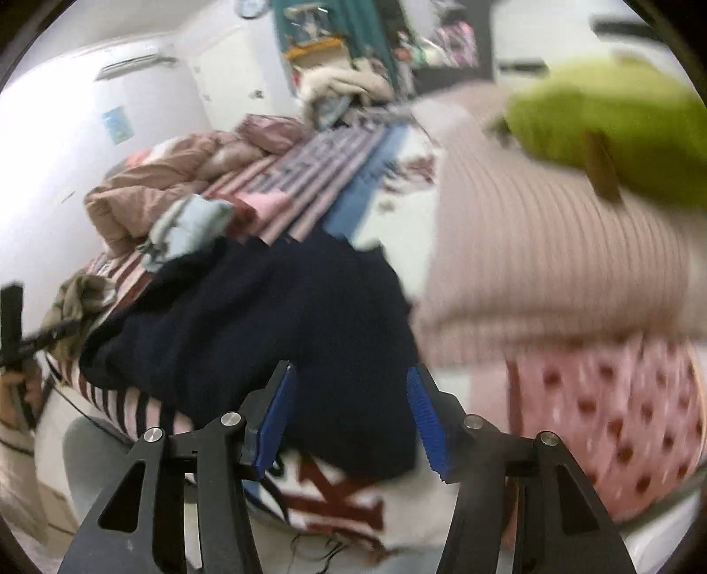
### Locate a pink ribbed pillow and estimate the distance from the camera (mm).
[552, 255], 168 mm

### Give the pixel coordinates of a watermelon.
I don't see the watermelon anywhere in the frame.

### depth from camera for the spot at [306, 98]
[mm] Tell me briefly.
Approximately 1419 mm.

